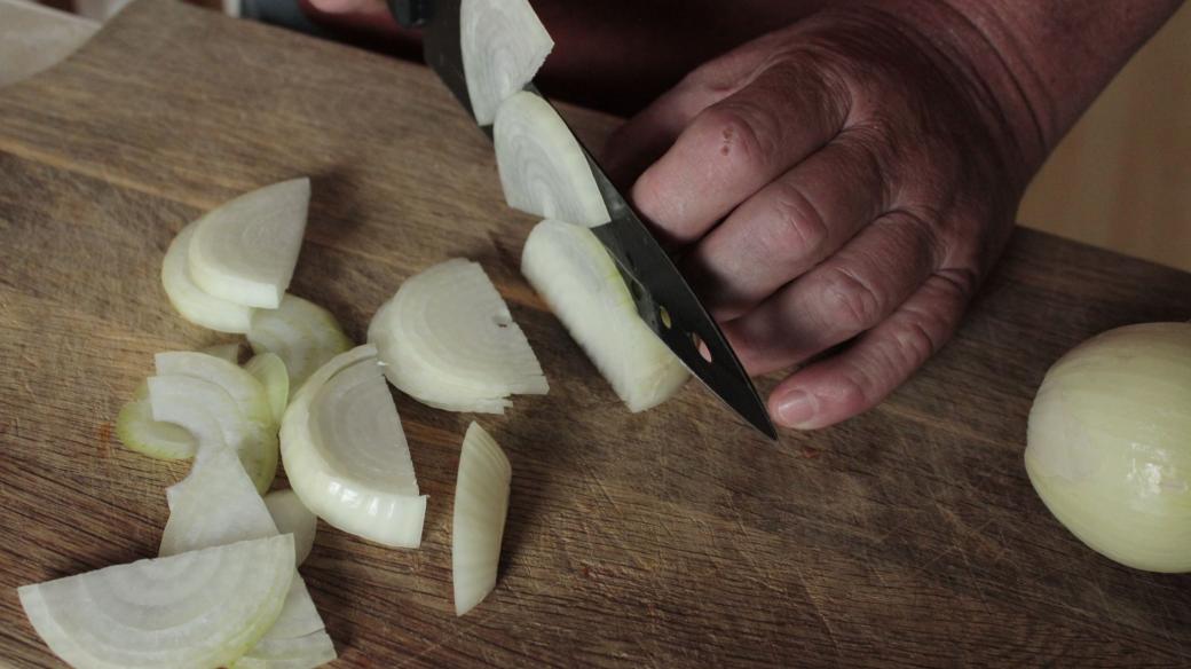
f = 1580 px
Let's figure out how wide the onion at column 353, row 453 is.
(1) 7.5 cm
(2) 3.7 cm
(2)
